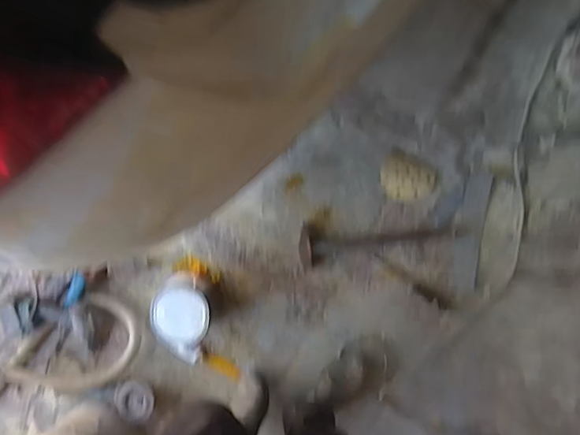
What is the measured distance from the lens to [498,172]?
119.1 cm

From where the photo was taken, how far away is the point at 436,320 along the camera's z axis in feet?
3.926

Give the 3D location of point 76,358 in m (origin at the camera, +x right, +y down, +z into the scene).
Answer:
(-0.588, 0.389, 1.258)

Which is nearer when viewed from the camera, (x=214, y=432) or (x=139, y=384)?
(x=214, y=432)

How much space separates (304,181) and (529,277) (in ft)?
2.069

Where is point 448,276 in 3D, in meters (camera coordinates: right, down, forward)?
(0.410, 0.155, 1.189)

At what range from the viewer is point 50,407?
1.278 metres

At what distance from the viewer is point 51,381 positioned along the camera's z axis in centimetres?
126.9

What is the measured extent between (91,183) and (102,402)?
935 millimetres

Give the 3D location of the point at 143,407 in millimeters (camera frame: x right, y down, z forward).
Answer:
(-373, 483, 1161)

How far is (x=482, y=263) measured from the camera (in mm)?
1188

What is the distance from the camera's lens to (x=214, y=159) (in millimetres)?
523

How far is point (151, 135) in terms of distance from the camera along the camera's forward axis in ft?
1.480

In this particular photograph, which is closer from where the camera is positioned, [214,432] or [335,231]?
[214,432]

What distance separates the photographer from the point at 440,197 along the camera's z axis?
1.190 meters

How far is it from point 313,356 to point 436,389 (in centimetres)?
33.5

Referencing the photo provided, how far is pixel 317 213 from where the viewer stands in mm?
1210

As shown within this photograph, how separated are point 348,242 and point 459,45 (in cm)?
57.1

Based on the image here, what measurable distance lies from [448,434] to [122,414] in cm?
84.7

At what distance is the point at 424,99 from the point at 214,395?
3.116 feet
